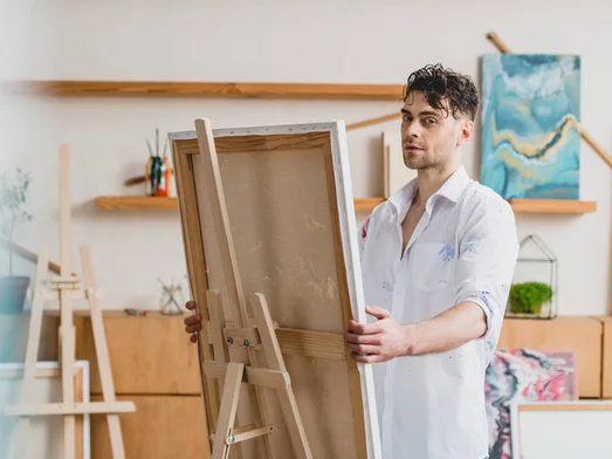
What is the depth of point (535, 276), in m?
3.844
